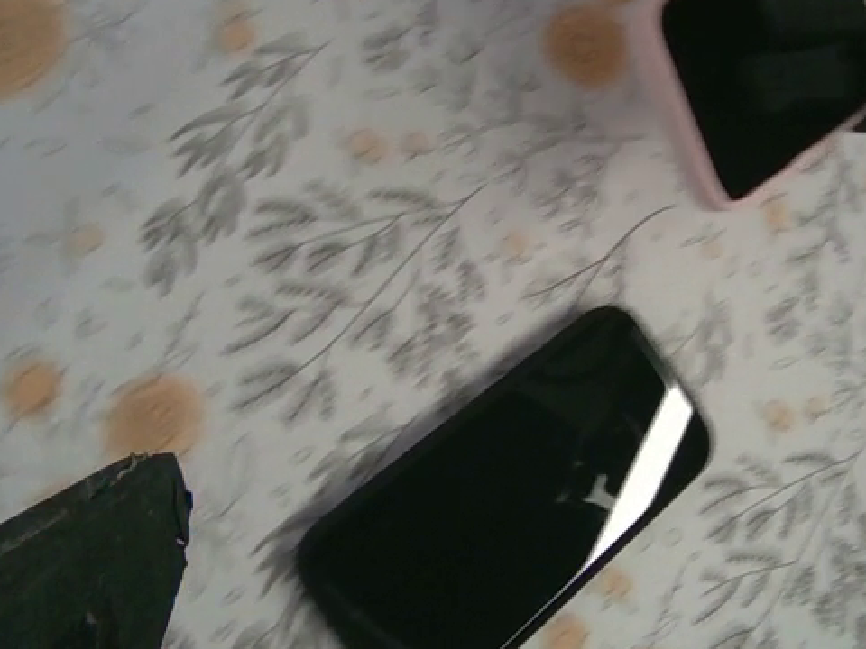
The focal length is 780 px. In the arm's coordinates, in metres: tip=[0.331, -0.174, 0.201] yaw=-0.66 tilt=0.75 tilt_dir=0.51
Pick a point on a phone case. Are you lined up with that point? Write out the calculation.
Phone case: pixel (332, 610)
Going straight down, the gripper lands at: (366, 440)
Gap right in the picture ≈ -0.010 m
Gap up in the picture ≈ -0.052 m
Picture right, in the arm's axes = (cos(yaw), sin(yaw)) = (cos(-0.66), sin(-0.66)) = (0.790, -0.613)
Picture up, in the arm's axes = (-sin(yaw), cos(yaw)) = (0.613, 0.790)
Move = gap right × picture right + gap up × picture up = -0.010 × (0.790, -0.613) + (-0.052) × (0.613, 0.790) = (-0.040, -0.035) m
Target = tip + move = (0.331, -0.174) + (-0.040, -0.035) = (0.291, -0.209) m
Distance to move = √((-0.040)² + (-0.035)²) = 0.053 m
Lined up (within 0.02 m)? 0.053 ≥ 0.02, so no
